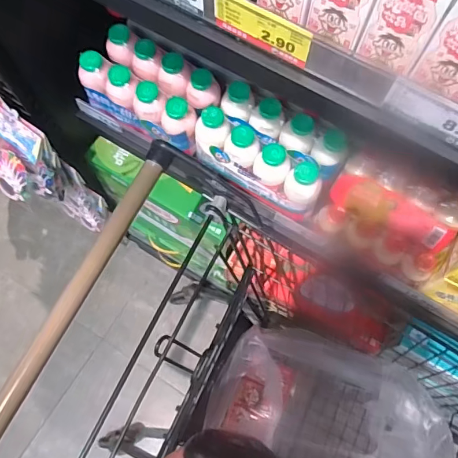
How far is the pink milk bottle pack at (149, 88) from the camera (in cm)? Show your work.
Opposite edges: (80, 53), (197, 117)
True size ≈ 21.0 cm
Size in pixels = √((197 - 80)² + (117 - 53)²) = 133 px
Focal length ≈ 430 px
Distance from the camera = focal length · true size / size in pixels = 430 · 21.0 / 133 = 67.9 cm
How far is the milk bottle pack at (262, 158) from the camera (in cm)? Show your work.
Opposite edges: (204, 108), (330, 183)
True size ≈ 22.0 cm
Size in pixels = √((330 - 204)² + (183 - 108)²) = 147 px
Distance from the camera = focal length · true size / size in pixels = 430 · 22.0 / 147 = 64.4 cm
